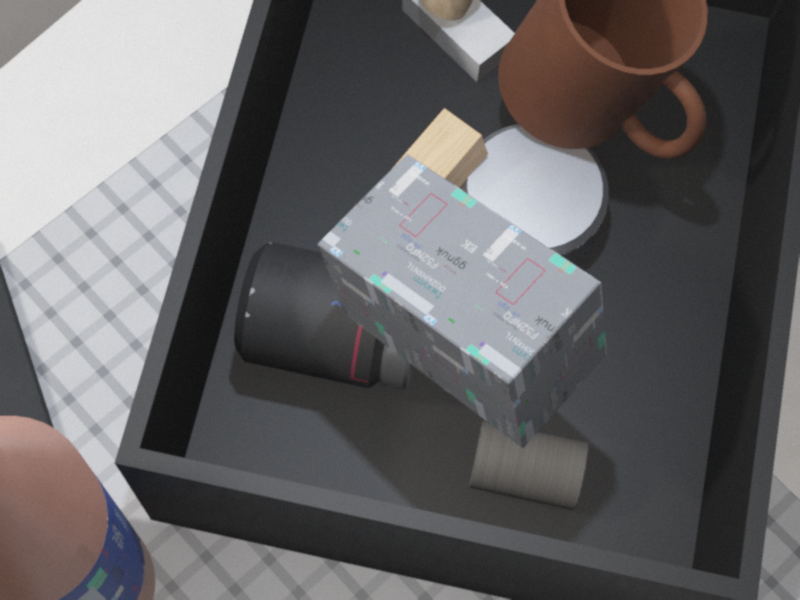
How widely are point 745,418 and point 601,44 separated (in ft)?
0.821

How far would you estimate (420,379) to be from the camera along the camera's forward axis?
2.610ft

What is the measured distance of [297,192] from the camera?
836 mm

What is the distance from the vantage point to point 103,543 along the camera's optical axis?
0.610 m

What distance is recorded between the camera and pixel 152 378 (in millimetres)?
670

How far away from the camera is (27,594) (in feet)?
1.878

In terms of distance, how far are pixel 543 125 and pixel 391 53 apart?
5.12 inches

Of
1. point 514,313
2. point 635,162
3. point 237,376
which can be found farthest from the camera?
point 635,162

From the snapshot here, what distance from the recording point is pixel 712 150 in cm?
85.3

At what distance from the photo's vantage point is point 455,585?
751 mm

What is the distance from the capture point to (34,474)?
0.547 metres

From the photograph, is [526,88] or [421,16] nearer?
[526,88]

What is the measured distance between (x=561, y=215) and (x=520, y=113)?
0.204ft

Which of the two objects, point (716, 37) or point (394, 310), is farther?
point (716, 37)

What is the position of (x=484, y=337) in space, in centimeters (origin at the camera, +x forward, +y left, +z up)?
(63.5, -3.8, -1.7)

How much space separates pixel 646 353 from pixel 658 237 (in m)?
0.073

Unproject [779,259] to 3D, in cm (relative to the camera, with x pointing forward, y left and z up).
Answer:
(70.1, -18.8, 2.0)

